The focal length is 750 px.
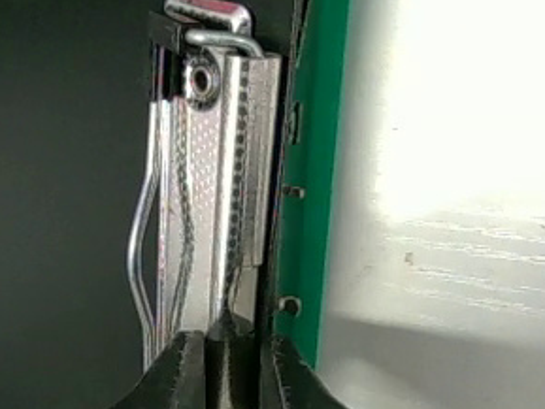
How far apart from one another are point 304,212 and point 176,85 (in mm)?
35

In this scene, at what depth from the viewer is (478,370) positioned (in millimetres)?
141

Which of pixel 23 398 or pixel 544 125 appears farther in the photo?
pixel 23 398

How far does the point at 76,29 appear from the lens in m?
0.170

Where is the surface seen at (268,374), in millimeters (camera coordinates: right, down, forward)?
(-1, 28, 122)

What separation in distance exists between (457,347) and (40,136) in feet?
0.367

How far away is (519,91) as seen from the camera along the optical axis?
0.412 ft

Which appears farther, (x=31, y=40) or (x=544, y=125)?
(x=31, y=40)

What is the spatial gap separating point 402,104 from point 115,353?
0.097 meters

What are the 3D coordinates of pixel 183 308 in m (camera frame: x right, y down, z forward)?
(-0.017, 0.020, 0.143)

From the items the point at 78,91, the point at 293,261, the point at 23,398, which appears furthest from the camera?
the point at 23,398

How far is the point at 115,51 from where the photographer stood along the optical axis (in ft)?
0.541

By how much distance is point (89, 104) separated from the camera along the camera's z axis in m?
0.172

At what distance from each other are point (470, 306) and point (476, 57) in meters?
0.045

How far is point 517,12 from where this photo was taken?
123 millimetres

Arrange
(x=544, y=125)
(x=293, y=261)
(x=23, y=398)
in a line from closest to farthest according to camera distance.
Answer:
(x=544, y=125) → (x=293, y=261) → (x=23, y=398)

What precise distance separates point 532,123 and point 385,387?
6.2cm

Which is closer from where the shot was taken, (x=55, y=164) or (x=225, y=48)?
(x=225, y=48)

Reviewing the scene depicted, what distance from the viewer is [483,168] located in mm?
132

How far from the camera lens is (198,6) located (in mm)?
143

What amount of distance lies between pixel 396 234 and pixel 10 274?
4.52 inches

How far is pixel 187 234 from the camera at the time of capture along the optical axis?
13.9 cm

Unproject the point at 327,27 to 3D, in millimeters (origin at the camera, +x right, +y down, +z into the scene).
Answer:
(10, -32, 139)
